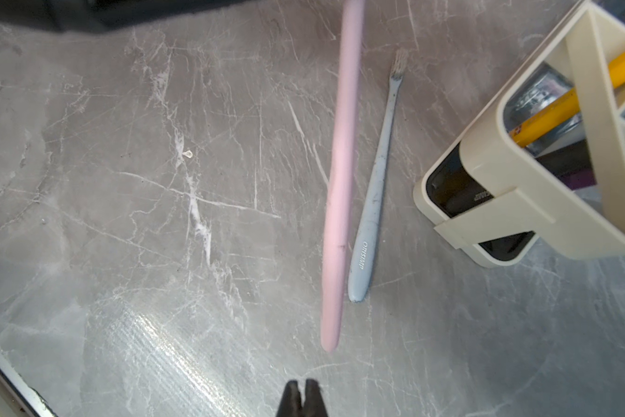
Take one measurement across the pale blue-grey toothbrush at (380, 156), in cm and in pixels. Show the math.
Physical size: about 19.2 cm
Edges: (355, 301), (399, 49)
Apparent size = sqrt((399 - 355)^2 + (301 - 49)^2) = 256 px
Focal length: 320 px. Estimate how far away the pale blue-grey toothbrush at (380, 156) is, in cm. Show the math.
Depth = focal length * physical size / apparent size = 320 * 19.2 / 256 = 24.0 cm
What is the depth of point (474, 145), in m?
0.144
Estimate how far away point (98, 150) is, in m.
0.262
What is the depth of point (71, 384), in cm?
23.0
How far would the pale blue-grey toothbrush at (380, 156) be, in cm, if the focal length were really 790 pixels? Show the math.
Depth = focal length * physical size / apparent size = 790 * 19.2 / 256 = 59.2 cm
